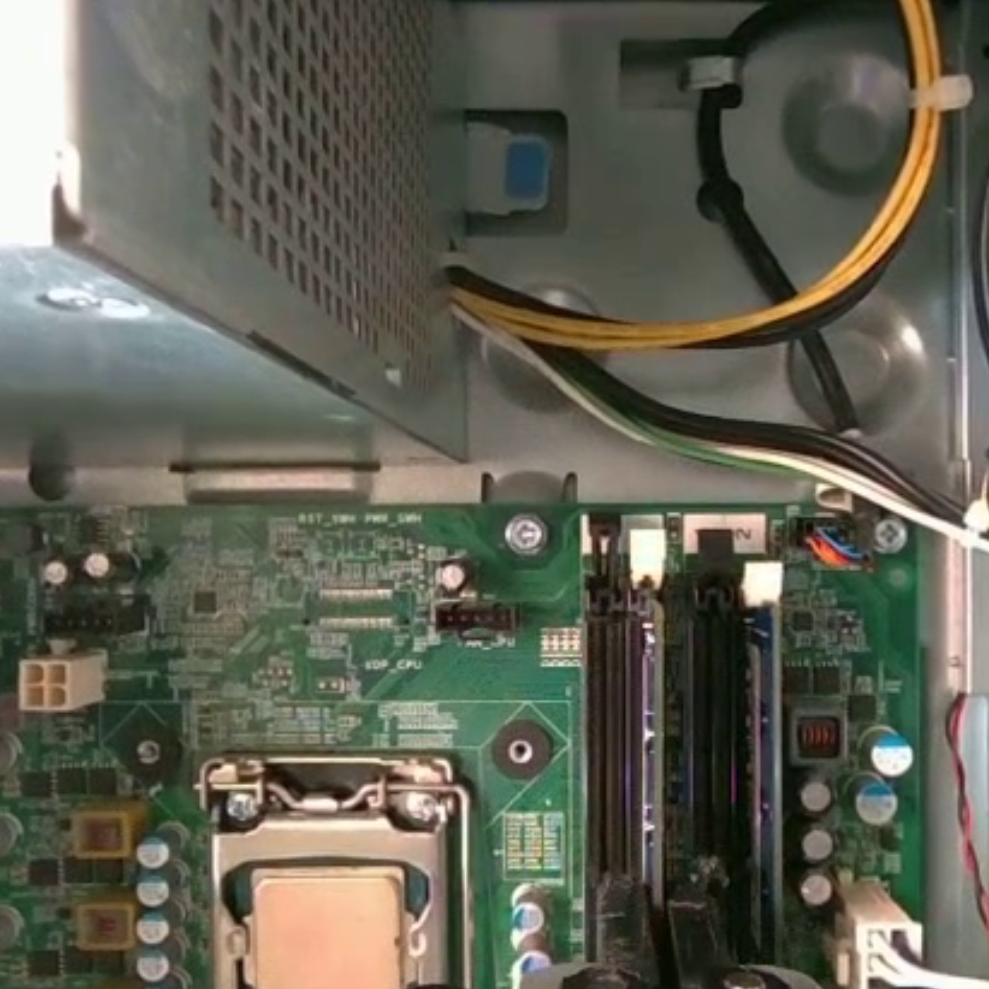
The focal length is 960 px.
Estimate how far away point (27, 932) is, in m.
0.190
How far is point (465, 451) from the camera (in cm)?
19.6
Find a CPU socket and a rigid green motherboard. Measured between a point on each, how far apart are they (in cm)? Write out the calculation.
CPU socket: pixel (323, 932), depth ~ 18.5 cm
Rigid green motherboard: pixel (314, 605), depth ~ 19.1 cm
Offset in the image plane ~ 6.4 cm
Depth offset = 19.1 - 18.5 = 0.6 cm
Total distance = sqrt(offset in the image plane**2 + depth offset**2) = sqrt(6.4**2 + 0.6**2) = 6.4 cm
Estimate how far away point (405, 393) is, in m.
0.139
